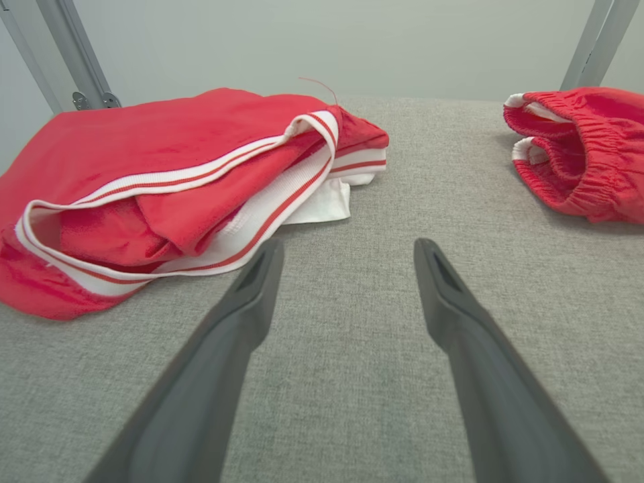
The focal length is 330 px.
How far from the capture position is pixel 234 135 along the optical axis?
207 millimetres

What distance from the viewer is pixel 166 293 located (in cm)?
18.2

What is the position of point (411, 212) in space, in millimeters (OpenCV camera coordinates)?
(58, -19, 212)

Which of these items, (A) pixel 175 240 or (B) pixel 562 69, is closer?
(A) pixel 175 240

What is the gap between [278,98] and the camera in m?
0.256

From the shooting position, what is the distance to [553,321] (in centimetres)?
15.5

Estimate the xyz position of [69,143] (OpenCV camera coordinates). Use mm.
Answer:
(-163, -63, 213)

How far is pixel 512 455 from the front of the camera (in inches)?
2.03

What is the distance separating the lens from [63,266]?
0.163 meters

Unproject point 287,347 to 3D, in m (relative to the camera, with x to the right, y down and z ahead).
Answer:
(-0.016, 0.050, 0.157)

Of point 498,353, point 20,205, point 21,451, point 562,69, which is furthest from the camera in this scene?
point 562,69

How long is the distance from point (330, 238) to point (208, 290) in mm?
74

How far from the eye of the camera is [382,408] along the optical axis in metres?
0.137

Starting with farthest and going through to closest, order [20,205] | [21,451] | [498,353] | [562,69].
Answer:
[562,69], [20,205], [21,451], [498,353]

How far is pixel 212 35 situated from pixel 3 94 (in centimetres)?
36.3

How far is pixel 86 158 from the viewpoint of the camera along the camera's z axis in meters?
0.195

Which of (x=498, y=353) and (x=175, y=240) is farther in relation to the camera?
(x=175, y=240)

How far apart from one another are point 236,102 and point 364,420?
0.246 metres

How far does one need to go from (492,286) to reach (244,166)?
15.0 cm

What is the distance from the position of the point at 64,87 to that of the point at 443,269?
860 mm

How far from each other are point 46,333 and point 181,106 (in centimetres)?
19.0

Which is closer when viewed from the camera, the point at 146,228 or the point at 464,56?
the point at 146,228

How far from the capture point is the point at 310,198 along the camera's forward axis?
200 mm
